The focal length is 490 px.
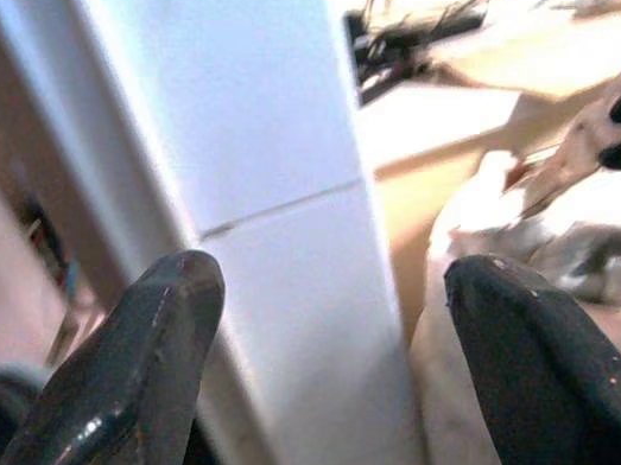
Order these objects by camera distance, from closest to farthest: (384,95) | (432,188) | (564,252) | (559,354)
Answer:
(559,354), (564,252), (432,188), (384,95)

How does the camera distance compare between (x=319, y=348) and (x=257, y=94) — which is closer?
(x=257, y=94)

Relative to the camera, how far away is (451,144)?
59.2 centimetres

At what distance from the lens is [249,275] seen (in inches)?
13.81

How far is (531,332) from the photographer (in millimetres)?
72

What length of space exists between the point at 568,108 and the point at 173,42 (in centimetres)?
50.8

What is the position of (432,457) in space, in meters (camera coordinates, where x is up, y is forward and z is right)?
(-0.223, 0.486, 0.121)

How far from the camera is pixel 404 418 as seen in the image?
459 millimetres

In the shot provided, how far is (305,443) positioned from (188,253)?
0.38 m

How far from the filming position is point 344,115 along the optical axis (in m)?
0.33

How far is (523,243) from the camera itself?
37.7 centimetres

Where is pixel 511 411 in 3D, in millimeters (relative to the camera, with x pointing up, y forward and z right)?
(-29, 79, 32)

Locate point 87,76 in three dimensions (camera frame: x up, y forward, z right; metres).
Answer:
(0.089, 0.272, -0.128)

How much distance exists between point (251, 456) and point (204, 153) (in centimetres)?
31.1

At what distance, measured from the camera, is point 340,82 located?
31.5cm

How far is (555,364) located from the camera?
66 millimetres

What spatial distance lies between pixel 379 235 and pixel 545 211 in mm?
126

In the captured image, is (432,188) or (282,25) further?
(432,188)

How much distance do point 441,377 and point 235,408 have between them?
0.18m

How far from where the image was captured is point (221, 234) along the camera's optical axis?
13.08 inches

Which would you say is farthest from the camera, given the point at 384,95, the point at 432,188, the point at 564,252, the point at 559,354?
the point at 384,95

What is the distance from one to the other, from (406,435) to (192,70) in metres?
0.38

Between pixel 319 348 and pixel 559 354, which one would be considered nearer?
pixel 559 354
